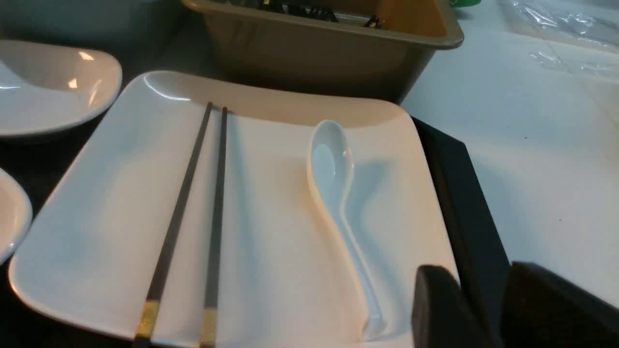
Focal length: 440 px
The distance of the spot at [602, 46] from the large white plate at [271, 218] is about 0.603 metres.
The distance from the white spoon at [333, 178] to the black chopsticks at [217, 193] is 0.085 metres.
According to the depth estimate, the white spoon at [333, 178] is 0.326 metres from the camera.
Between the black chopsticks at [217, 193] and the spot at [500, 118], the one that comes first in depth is the black chopsticks at [217, 193].
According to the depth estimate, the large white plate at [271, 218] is 0.288 metres from the camera.
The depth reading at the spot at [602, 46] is 0.635 metres.
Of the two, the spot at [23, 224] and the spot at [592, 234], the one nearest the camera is the spot at [23, 224].
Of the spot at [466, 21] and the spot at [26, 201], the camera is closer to the spot at [26, 201].
